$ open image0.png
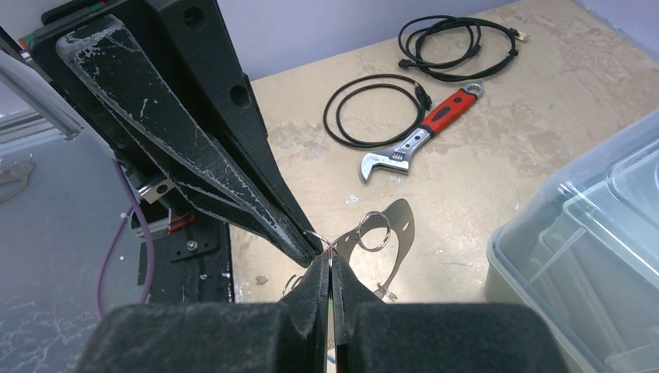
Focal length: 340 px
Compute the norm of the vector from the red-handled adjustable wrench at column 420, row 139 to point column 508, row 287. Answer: That's roughly 0.270 metres.
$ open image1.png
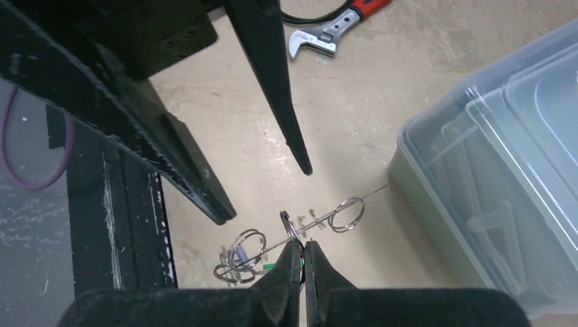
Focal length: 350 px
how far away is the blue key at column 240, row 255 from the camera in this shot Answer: 0.422 metres.
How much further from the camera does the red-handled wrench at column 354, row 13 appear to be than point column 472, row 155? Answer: 0.246 metres farther.
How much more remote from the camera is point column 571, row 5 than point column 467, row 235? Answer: Close to 0.224 metres.
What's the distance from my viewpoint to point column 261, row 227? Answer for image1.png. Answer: About 0.432 metres from the camera.
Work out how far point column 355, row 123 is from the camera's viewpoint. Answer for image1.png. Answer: Maybe 0.472 metres.
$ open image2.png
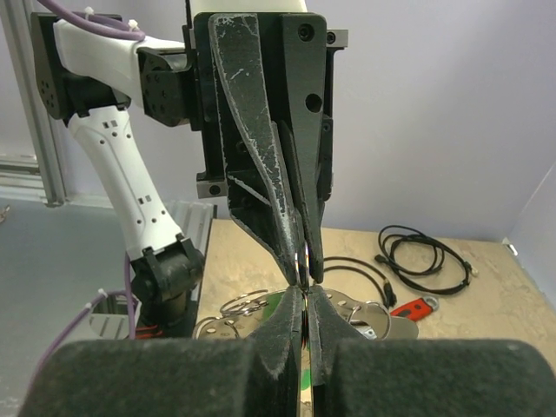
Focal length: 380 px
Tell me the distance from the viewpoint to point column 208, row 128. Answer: It's roughly 0.203 metres from the lens.
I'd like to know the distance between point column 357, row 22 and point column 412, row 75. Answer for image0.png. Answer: Around 0.163 metres.
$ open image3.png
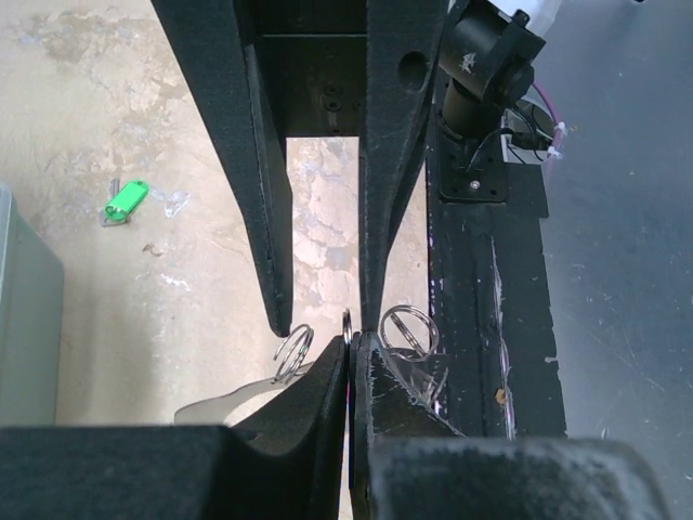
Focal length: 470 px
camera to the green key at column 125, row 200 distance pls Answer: Its depth is about 0.455 metres.
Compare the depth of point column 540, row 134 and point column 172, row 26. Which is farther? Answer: Point column 540, row 134, I'd say.
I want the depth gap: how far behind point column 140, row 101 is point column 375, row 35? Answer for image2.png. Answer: It's 0.278 metres deeper.
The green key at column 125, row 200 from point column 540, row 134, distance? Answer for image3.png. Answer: Estimated: 0.435 metres.
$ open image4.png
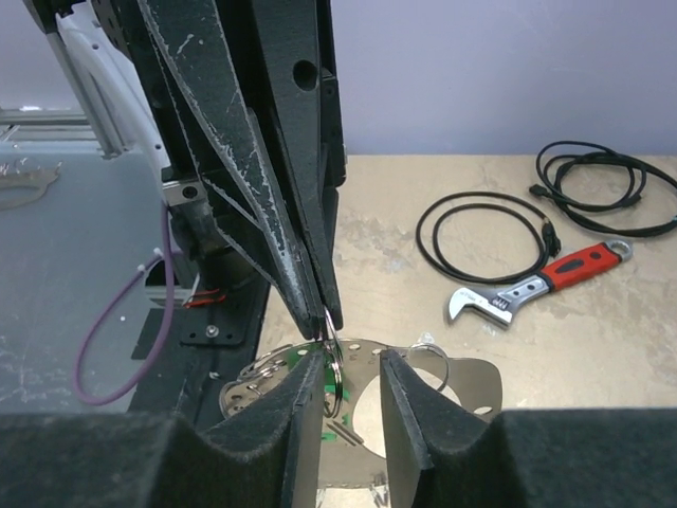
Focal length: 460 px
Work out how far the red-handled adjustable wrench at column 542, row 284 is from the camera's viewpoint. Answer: The red-handled adjustable wrench at column 542, row 284 sits about 0.515 metres away.
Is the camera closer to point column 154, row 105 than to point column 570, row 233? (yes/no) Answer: yes
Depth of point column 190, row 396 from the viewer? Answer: Looks like 0.456 metres.
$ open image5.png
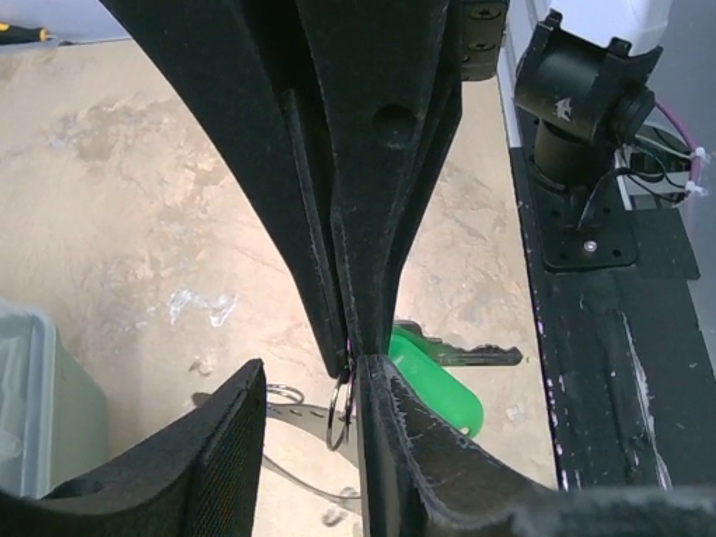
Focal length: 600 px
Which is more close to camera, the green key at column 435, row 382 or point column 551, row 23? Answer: Pretty sure it's the green key at column 435, row 382.
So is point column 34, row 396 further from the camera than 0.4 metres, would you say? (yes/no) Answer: no
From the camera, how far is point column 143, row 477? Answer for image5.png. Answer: 0.076 metres or so.
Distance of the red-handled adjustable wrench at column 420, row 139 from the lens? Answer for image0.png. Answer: About 0.503 metres from the camera.
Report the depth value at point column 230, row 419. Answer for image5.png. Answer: Roughly 0.101 metres.
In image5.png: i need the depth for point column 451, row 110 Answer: Its depth is about 0.155 metres.
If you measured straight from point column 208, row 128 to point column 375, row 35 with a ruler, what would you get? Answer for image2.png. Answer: 0.541 metres or so.
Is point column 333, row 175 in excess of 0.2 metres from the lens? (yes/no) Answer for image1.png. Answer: yes
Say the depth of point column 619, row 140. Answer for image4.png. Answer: 0.701 metres or so.
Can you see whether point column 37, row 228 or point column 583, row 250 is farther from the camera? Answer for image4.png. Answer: I think point column 37, row 228.
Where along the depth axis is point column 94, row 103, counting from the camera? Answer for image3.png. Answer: That's 0.512 metres.
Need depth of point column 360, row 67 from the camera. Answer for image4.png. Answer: Roughly 0.649 metres.
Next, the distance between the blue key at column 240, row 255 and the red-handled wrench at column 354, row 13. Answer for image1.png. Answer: I'd say 0.384 metres.
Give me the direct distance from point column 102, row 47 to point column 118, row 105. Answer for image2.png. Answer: Just about 0.124 metres.
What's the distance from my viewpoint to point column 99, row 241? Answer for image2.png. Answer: It's roughly 0.707 metres from the lens.
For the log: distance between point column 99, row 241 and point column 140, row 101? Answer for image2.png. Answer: Straight line: 0.432 metres.
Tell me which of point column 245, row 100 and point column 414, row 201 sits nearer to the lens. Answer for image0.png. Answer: Point column 245, row 100, it seems.
